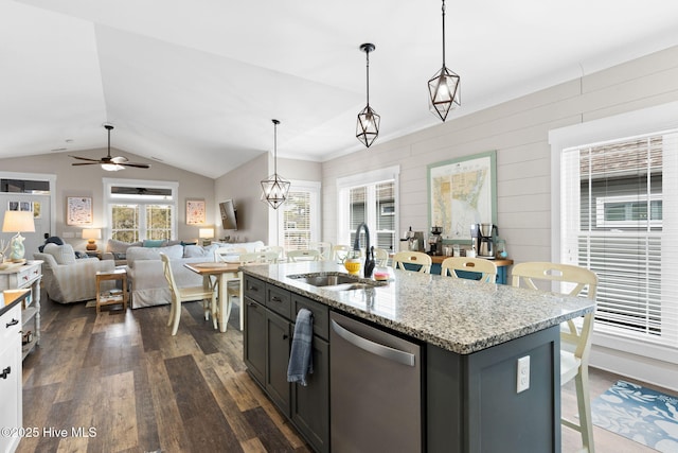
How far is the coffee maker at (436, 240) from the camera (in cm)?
437.1
